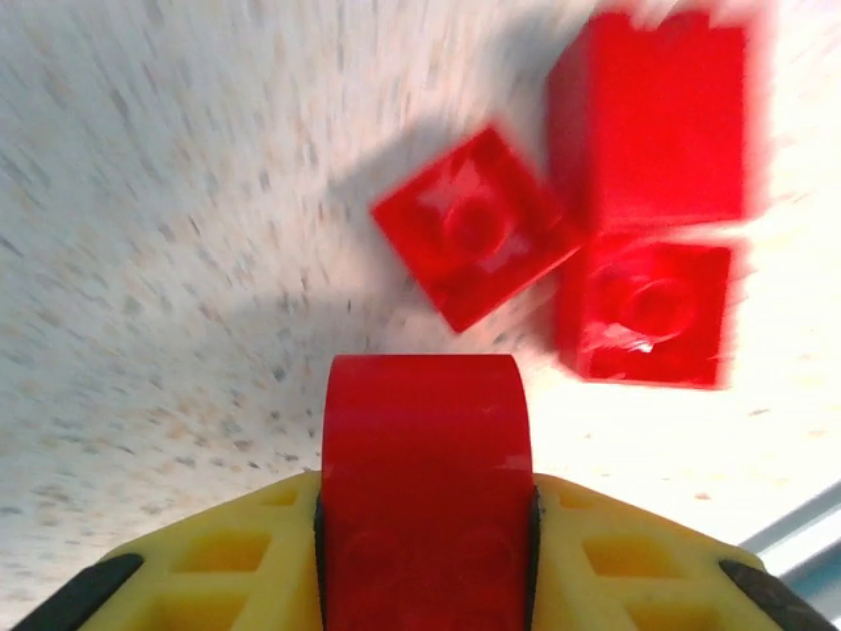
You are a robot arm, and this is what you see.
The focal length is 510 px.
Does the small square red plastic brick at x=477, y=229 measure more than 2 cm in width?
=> Yes
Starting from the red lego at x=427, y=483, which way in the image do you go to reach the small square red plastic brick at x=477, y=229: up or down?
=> up
